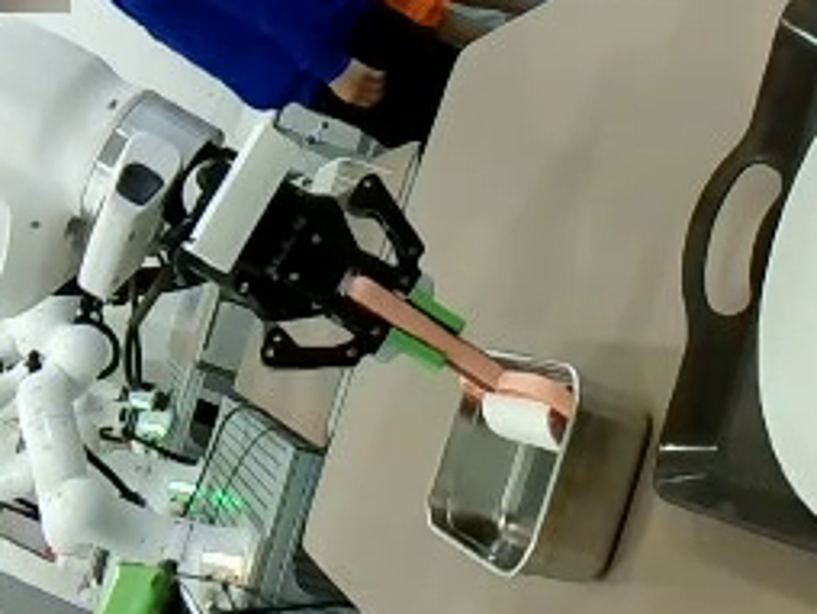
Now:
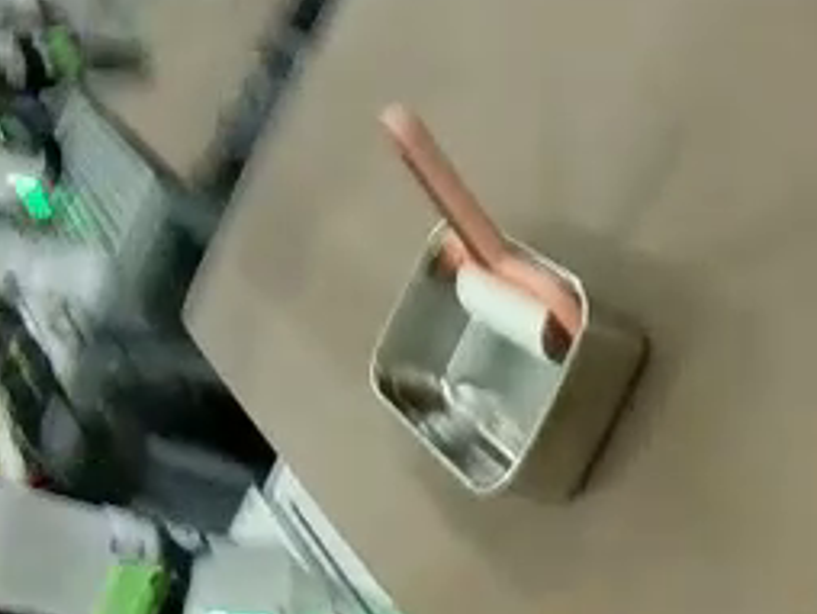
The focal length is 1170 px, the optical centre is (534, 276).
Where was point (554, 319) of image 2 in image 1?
[554, 411]
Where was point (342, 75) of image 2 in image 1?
hidden
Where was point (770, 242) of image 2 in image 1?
[736, 297]
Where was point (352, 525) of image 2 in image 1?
out of view
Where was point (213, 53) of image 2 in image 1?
hidden
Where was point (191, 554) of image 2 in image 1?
out of view
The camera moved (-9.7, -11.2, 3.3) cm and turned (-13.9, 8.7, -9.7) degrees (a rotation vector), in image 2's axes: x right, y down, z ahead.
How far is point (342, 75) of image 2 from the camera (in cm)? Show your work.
Same point in image 1: hidden, so can't triangulate
Depth by eye ~ 109.1 cm
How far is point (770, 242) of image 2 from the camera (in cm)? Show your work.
Same point in image 1: (736, 297)
Lens distortion: small
Corrected for the turn = (736, 297) rotated by (13.9, -8.7, 9.7) degrees = (577, 31)
Shift in y = 31 - 242 = -211 px
Pixels from centre = 31 - 276 = -245 px
Depth = (focal length * move down - pixels from centre * move ahead) / shift = (1170 * (-11.2) - (-245) * 3.3) / (-211) = (-13104 - (-808.5)) / (-211) = -12295.5 / (-211) = 58.3 cm
